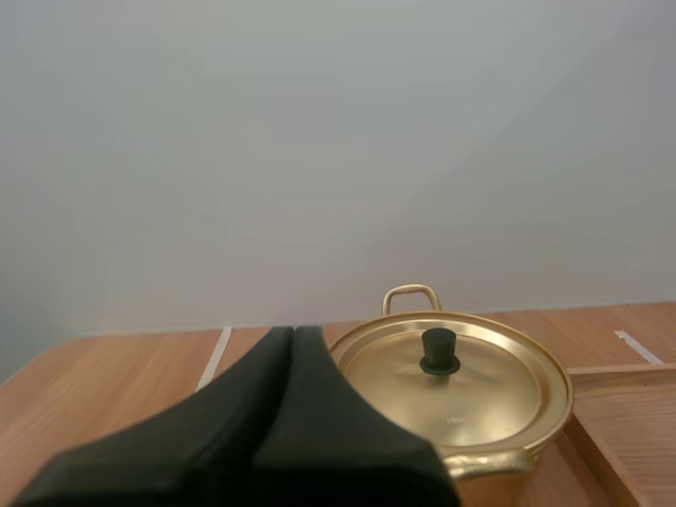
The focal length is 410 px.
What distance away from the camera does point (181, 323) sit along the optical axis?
20.12 inches

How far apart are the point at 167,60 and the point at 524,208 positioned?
41.1cm

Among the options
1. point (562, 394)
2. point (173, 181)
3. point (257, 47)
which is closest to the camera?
point (562, 394)

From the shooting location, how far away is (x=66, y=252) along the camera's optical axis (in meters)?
0.48

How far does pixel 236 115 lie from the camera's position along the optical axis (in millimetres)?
427

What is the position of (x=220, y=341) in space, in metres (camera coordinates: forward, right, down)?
(0.486, -0.148, 0.106)

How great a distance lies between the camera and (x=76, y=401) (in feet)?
1.29

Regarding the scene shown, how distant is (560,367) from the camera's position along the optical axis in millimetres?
283

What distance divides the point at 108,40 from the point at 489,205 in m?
0.43

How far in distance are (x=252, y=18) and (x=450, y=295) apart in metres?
0.37

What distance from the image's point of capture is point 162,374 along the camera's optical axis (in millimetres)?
430

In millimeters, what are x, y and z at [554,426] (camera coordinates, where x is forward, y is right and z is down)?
(235, 120, 100)

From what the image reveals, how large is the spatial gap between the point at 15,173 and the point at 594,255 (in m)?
0.66

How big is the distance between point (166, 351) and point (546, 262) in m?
0.46

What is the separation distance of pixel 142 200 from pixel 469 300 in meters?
0.40

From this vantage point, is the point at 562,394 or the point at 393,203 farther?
the point at 393,203

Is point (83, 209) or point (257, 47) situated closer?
point (257, 47)

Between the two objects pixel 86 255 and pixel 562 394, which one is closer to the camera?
pixel 562 394

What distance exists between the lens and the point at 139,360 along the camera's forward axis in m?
0.46

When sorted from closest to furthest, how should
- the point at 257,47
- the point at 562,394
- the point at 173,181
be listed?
the point at 562,394 → the point at 257,47 → the point at 173,181

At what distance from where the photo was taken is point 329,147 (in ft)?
1.44

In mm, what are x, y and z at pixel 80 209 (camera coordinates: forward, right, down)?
(460, -299, -48)

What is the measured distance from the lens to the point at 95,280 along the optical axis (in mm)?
490
